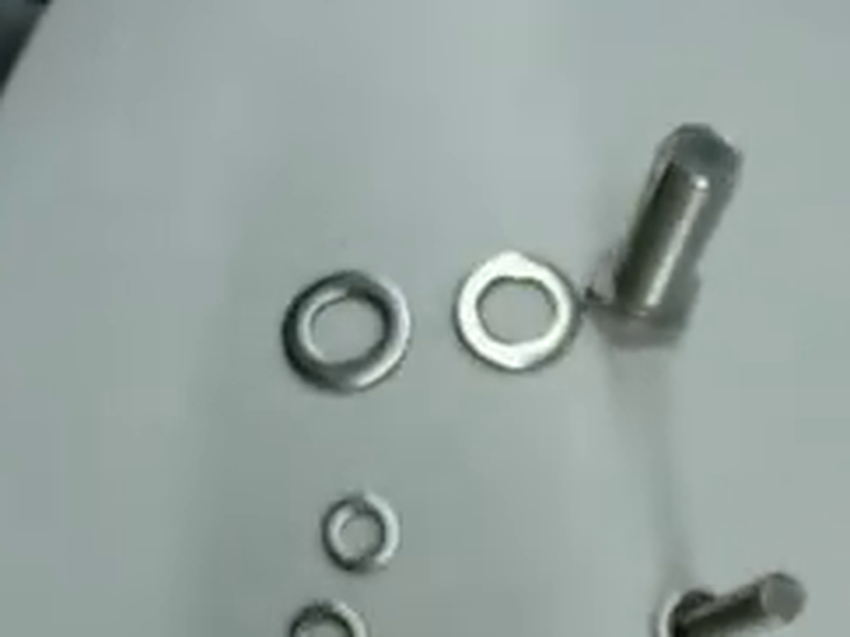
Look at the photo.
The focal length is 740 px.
Moving from the small washer @ x=330, y=617 to the silver washer @ x=508, y=267, does the horizontal pixel coordinate increase?
Answer: yes
Suppose an object were set at the exact midpoint of the small washer @ x=330, y=617 and the silver washer @ x=508, y=267. Would it show up left of the small washer @ x=330, y=617 in the image?
Answer: no
Turn the image a quarter turn counterclockwise. Which of the silver washer @ x=508, y=267 or the small washer @ x=330, y=617 would then be further left?
Answer: the silver washer
Looking from the bottom of the picture upward, is the silver washer @ x=508, y=267 seen earlier than the small washer @ x=330, y=617?
Answer: no
